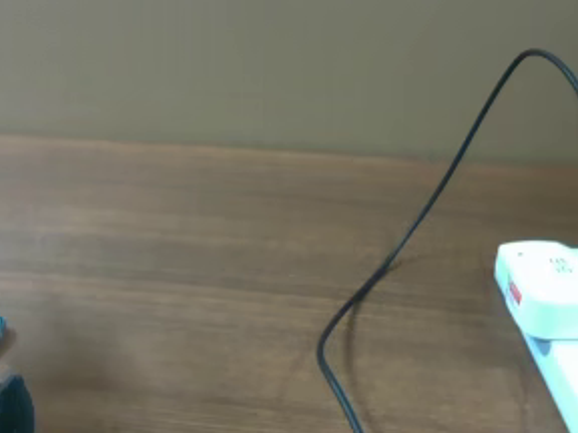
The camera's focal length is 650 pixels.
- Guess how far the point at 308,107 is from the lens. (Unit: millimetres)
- 635 mm
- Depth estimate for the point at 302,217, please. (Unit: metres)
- 0.533 m
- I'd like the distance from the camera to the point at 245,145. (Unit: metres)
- 0.667 m
